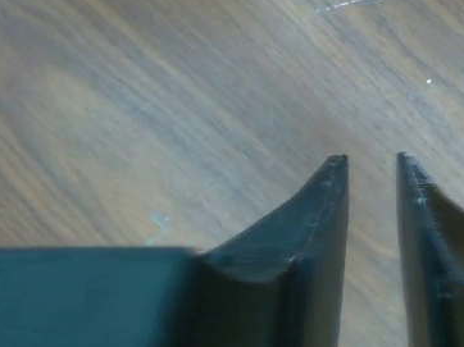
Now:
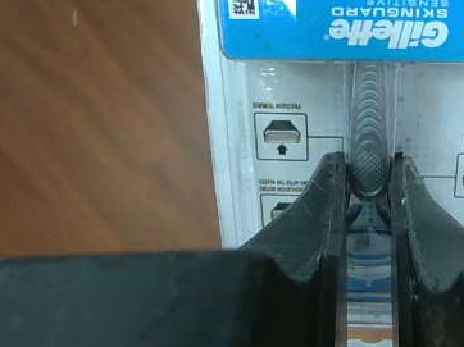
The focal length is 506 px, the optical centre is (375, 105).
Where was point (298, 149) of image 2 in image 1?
out of view
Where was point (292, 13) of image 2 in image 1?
out of view
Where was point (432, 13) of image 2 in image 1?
out of view
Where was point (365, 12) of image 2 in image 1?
out of view
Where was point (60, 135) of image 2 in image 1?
out of view
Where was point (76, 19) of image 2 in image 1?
out of view
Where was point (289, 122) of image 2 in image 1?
out of view
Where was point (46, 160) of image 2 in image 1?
out of view
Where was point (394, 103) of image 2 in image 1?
out of view
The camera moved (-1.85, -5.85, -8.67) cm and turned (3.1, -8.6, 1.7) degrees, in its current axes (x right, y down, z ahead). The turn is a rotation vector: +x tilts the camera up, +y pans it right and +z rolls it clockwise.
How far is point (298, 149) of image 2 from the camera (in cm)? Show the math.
In image 1: out of view, so can't triangulate
Depth by eye ≈ 15.3 cm
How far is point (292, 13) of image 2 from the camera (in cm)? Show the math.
In image 1: out of view, so can't triangulate
Depth by eye ≈ 12.1 cm
